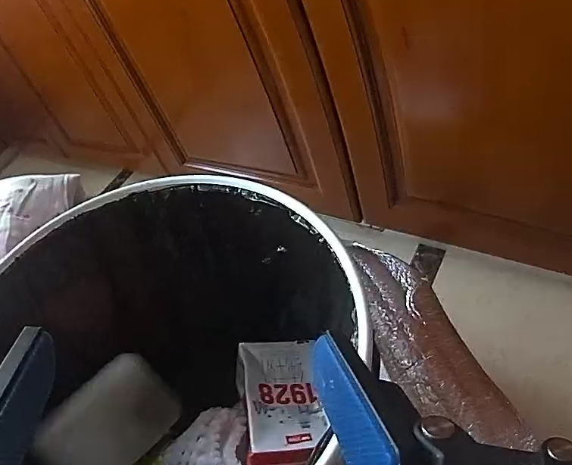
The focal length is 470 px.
Operator: Please compute the straight-line distance between the spot at pixel x=536, y=142 and the white foam block seen at x=106, y=424.
Robot: around 51.3 centimetres
Operator: Estimate how far from the lens the spot at pixel x=12, y=291 is.
Robot: around 21.7 centimetres
Operator: Is it the case that the spot at pixel x=132, y=92 lies farther from the camera than the white foam block seen at x=106, y=424?
Robot: yes
Operator: Estimate the real-world distance between the spot at pixel x=132, y=92 and the spot at pixel x=12, y=291.
Robot: around 67.3 centimetres
